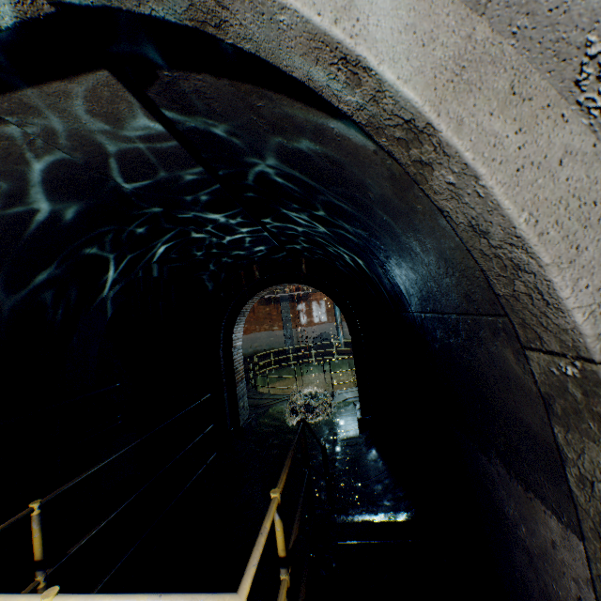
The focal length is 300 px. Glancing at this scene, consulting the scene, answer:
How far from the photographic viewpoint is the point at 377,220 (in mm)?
2262

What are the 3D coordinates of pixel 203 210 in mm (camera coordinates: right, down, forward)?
(-1178, -1086, 3641)

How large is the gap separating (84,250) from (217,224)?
160 cm

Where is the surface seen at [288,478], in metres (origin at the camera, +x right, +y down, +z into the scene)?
(-0.24, 3.70, 6.25)

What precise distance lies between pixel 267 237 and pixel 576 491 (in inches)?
190

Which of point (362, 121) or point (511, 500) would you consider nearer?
point (362, 121)

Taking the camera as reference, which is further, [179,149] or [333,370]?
[333,370]

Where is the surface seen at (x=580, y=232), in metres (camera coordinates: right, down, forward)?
(0.57, -0.14, 0.62)

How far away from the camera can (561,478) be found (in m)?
1.23

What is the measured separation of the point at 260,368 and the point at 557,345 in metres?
19.4

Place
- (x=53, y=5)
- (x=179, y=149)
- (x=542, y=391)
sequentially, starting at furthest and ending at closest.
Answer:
(x=179, y=149) > (x=53, y=5) > (x=542, y=391)

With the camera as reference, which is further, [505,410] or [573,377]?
[505,410]

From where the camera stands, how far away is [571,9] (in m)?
0.52

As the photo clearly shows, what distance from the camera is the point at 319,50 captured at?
783 mm

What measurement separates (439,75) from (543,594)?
2.38 m

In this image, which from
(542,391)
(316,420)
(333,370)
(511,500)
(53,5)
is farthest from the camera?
(333,370)

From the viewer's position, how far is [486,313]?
1.49 m

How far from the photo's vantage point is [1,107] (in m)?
1.73

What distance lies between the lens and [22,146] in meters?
2.17

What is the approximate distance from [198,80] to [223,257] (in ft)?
15.7

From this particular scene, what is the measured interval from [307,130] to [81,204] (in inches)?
98.8

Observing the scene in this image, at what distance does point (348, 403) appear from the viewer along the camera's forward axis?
10.1 m

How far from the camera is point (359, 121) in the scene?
92 centimetres
